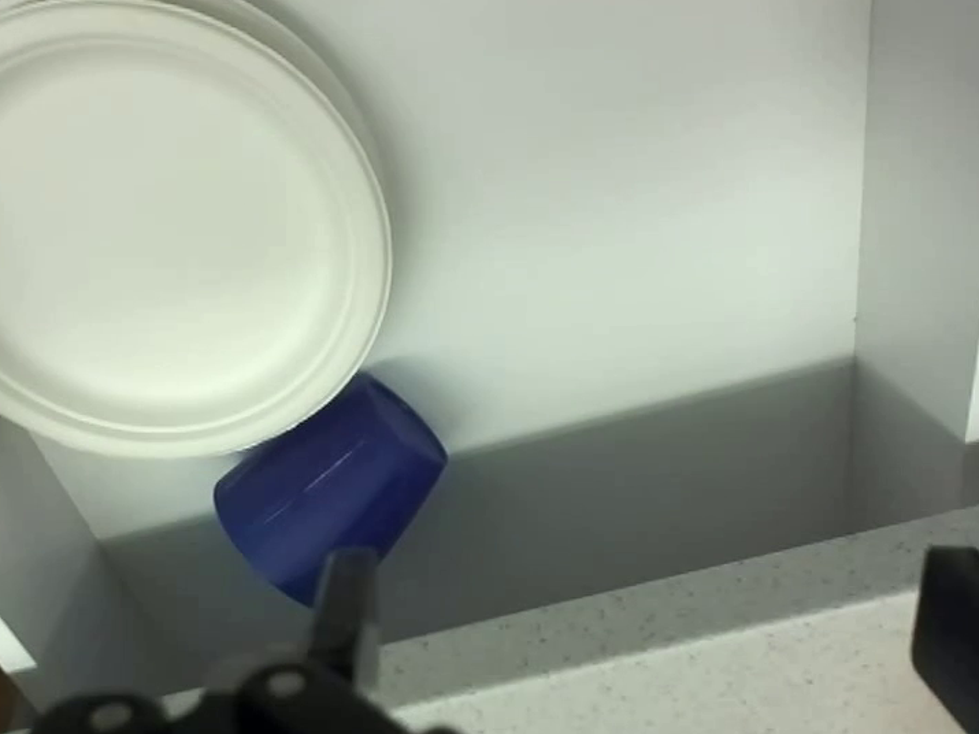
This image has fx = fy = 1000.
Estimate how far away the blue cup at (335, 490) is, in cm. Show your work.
True span ≈ 9.6 cm
Endpoints: (244, 555), (427, 426)
Apparent span = sqrt((427 - 244)^2 + (555 - 426)^2) = 224 px
Depth = focal length * true span / apparent span = 1000 * 9.6 / 224 = 42.9 cm
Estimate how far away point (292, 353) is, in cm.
38.3
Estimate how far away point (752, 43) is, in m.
0.372
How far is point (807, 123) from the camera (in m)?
0.392
